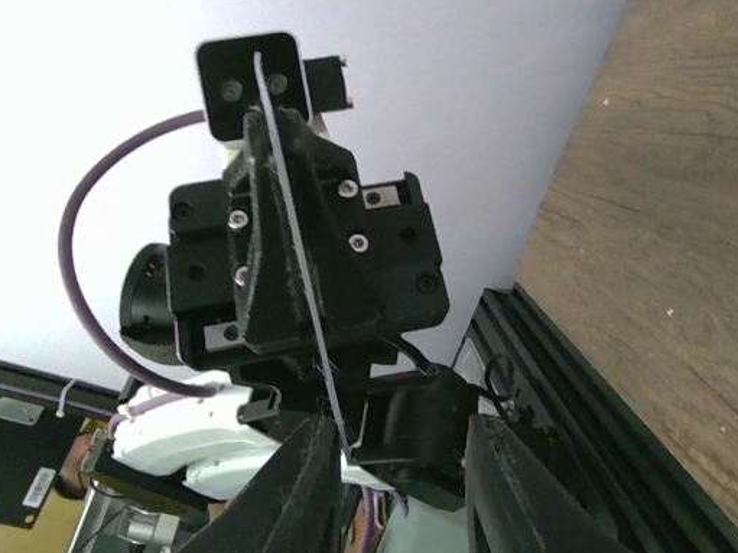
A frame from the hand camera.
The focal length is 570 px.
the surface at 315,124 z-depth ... 0.234 meters
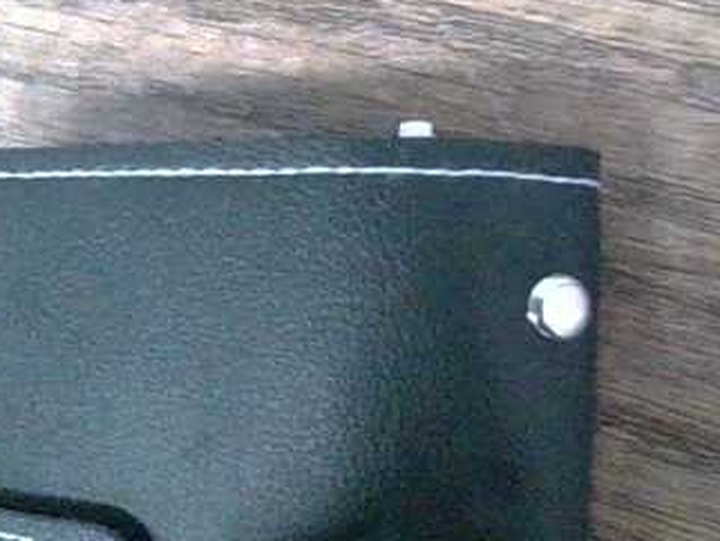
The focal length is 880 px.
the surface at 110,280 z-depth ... 0.096 meters
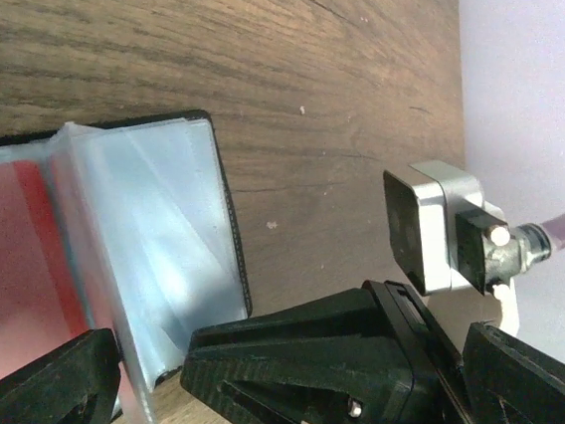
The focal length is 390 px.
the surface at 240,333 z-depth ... 0.156 meters
